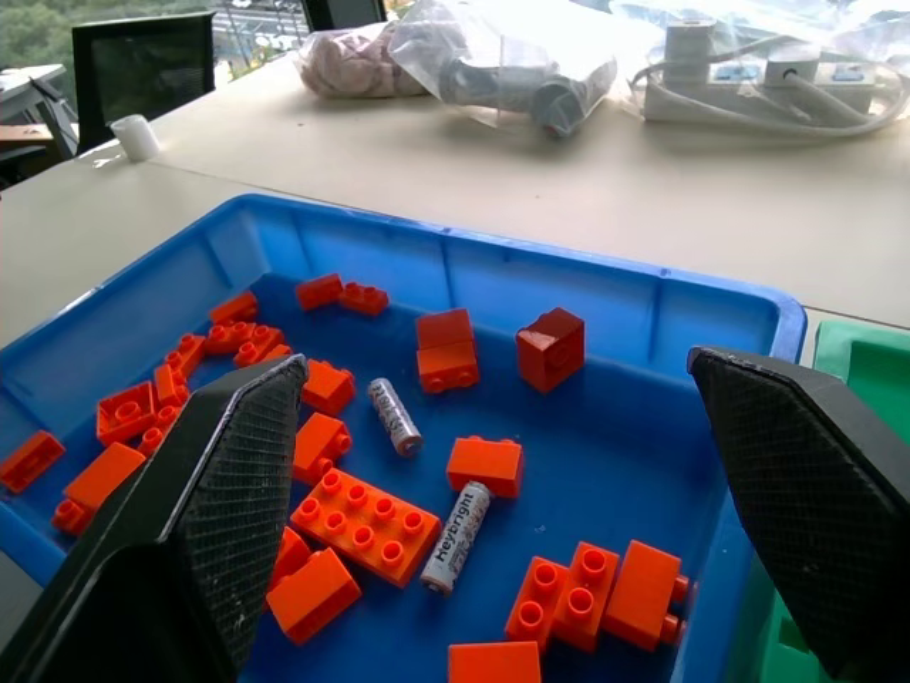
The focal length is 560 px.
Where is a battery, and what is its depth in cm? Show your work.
Pixel: (465, 518)
Edge pixels: (432, 590), (482, 485)
Apparent size = sqrt((482 - 432)**2 + (590 - 485)**2) = 116 px
Real size ~ 4.5 cm
Distance from the camera = focal length * real size / apparent size = 560 * 4.5 / 116 = 21.7 cm
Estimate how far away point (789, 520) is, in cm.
7.2
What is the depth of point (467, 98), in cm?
48.8
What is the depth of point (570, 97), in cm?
46.4
